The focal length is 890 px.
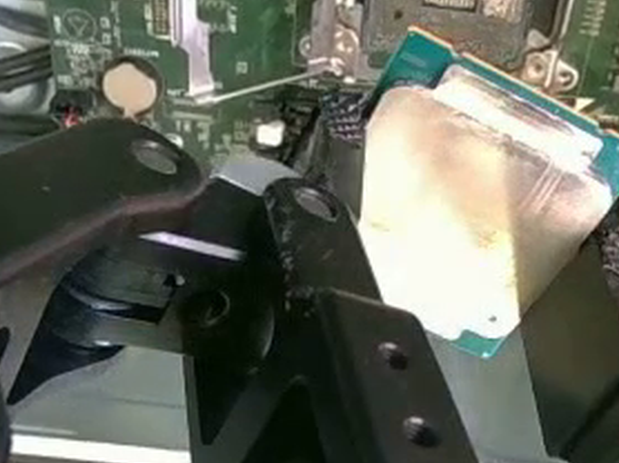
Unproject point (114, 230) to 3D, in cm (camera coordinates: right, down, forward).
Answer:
(-2.1, 0.0, 9.8)

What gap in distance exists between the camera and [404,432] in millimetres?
76

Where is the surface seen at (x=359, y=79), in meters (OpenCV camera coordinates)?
(0.019, -0.056, 0.329)

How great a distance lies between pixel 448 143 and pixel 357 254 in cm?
3.7

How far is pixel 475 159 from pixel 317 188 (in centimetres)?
3.0

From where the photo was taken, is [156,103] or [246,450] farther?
[156,103]

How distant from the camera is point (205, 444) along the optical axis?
0.355ft

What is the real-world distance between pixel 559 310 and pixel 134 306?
2.73 inches

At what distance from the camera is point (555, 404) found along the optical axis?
0.133m

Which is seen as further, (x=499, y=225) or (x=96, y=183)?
(x=499, y=225)

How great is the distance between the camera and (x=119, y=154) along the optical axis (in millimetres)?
105

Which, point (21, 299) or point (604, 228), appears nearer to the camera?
point (21, 299)

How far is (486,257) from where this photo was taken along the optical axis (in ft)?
0.470

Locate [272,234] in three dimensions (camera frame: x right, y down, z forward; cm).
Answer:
(-0.4, 0.0, 10.8)

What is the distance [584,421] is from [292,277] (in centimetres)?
5.2

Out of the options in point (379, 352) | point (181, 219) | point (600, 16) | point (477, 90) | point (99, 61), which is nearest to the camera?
point (379, 352)

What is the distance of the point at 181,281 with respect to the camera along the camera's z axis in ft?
0.360

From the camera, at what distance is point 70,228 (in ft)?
0.297

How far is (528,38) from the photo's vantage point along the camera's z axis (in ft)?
1.024

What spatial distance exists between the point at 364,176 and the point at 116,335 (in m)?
0.045

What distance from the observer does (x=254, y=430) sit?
97mm

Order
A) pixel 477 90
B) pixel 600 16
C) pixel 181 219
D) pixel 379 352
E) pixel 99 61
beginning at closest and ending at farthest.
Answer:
pixel 379 352
pixel 181 219
pixel 477 90
pixel 600 16
pixel 99 61
